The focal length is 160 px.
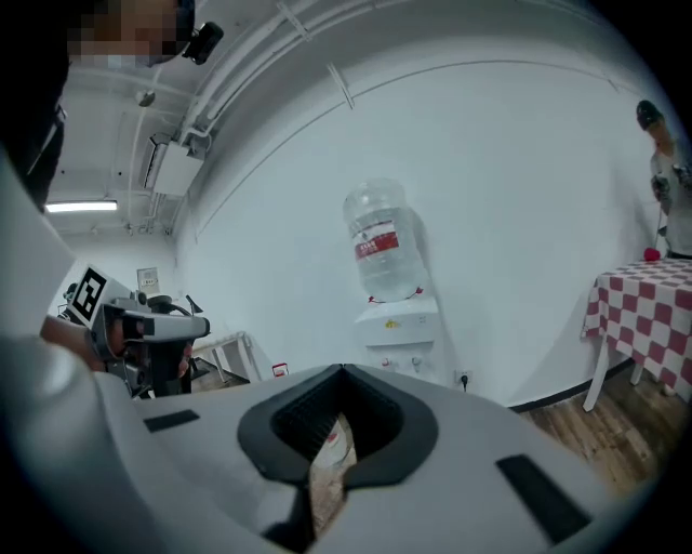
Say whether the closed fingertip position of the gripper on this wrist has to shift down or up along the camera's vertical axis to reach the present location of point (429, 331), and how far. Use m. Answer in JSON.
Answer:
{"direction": "down", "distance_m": 0.108}

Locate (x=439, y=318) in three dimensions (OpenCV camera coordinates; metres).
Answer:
(0.281, 0.118, 0.449)

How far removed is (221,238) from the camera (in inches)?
55.29

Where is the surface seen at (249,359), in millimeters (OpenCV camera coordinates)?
(-934, 767, 1341)

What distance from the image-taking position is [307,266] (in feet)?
3.179

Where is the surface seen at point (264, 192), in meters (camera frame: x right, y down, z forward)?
(-0.619, -0.661, 1.067)

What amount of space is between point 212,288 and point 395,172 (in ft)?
6.980

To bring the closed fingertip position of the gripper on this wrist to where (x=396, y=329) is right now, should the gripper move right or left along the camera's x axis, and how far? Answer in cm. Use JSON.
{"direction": "right", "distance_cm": 16.9}

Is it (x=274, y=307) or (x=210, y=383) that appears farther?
(x=210, y=383)

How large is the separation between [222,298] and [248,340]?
0.580 meters

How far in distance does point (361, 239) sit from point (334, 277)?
14.61 inches

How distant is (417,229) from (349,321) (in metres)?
0.588

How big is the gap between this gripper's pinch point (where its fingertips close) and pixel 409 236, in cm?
54.7

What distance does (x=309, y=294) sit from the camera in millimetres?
986

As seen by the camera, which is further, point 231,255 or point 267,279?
point 231,255

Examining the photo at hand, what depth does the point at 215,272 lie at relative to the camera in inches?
60.09

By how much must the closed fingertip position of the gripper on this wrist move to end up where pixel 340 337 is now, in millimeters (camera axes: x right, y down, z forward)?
(-32, 285, 826)

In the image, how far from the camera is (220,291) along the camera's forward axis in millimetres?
1524

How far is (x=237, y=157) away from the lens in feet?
3.881

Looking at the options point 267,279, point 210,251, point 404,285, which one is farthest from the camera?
point 210,251

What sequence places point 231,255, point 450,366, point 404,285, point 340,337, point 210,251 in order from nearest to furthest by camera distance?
1. point 404,285
2. point 450,366
3. point 340,337
4. point 231,255
5. point 210,251

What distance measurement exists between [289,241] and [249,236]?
468 mm

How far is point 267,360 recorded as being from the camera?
1.289 metres

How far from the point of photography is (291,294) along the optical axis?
1.054m

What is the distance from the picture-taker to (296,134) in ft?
2.921

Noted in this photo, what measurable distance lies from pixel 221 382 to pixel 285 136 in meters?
2.824

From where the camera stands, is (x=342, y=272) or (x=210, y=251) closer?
(x=342, y=272)
